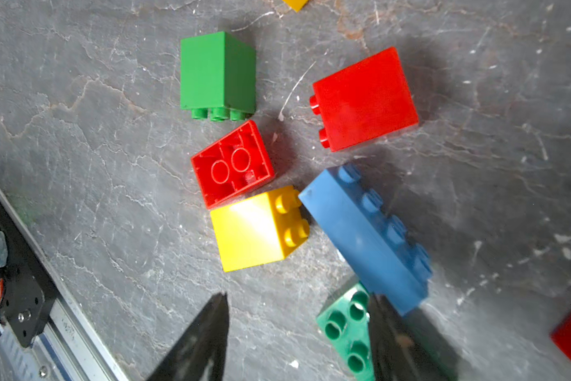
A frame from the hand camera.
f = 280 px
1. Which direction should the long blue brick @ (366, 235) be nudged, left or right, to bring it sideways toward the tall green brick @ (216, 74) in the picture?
left
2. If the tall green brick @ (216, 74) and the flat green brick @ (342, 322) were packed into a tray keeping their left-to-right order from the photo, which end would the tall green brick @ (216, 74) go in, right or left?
left
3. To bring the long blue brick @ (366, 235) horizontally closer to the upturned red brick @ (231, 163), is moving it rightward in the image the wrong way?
yes
